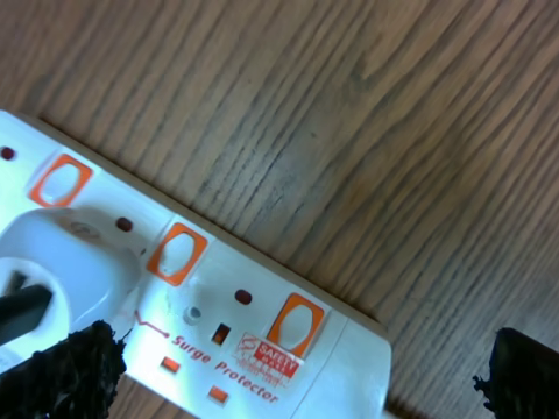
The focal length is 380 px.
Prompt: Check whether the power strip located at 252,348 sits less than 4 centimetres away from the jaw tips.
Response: No

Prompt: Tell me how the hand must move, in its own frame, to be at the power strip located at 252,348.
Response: Left by 2.2 centimetres / down by 3.8 centimetres / forward by 3.7 centimetres

